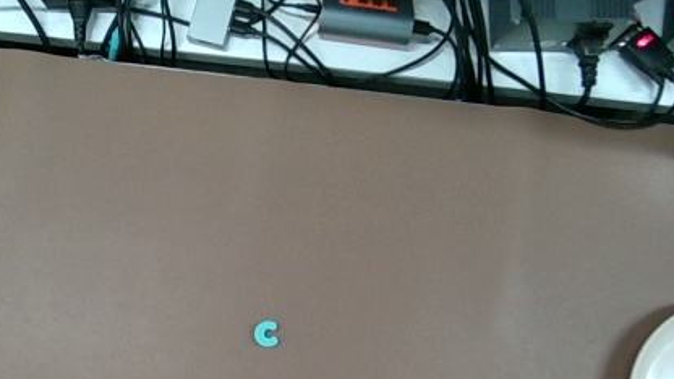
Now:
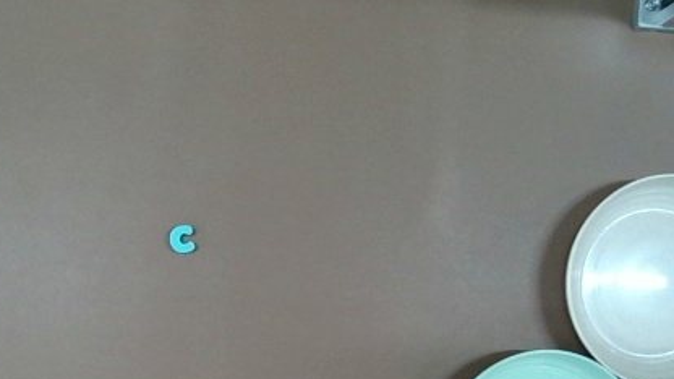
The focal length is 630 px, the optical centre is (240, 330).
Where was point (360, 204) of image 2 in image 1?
[433, 311]
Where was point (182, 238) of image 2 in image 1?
[266, 333]
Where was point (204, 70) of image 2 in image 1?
[296, 182]
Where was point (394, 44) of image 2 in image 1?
[469, 168]
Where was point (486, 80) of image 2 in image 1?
[554, 204]
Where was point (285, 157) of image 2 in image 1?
[366, 264]
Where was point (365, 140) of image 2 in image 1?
[440, 252]
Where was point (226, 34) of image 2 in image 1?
[316, 152]
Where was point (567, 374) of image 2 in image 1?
out of view
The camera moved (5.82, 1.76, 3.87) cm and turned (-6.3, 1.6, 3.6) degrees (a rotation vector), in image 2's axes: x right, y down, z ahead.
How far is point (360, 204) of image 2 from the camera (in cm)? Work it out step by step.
Match in image 1: (433, 311)
Lens distortion: small
Without the rotation = (433, 311) rotated by (6.3, -1.6, -3.6) degrees = (412, 230)
Parallax in x = 412 - 360 = 52 px
Pixels from centre = 412 - 240 = 172 px
Depth = (focal length * move right - pixels from centre * move ahead) / parallax = (630 * 5.82 - 172 * 3.87) / 52 = (3666.6 - 665.64) / 52 = 3000.96 / 52 = 57.7 cm
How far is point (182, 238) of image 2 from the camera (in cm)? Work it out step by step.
Match in image 1: (266, 333)
Lens distortion: small
Without the rotation = (266, 333) rotated by (6.3, -1.6, -3.6) degrees = (246, 262)
Parallax in x = 246 - 182 = 64 px
Pixels from centre = 246 - 240 = 6 px
Depth = (focal length * move right - pixels from centre * move ahead) / parallax = (630 * 5.82 - 6 * 3.87) / 64 = (3666.6 - 23.22) / 64 = 3643.38 / 64 = 56.9 cm
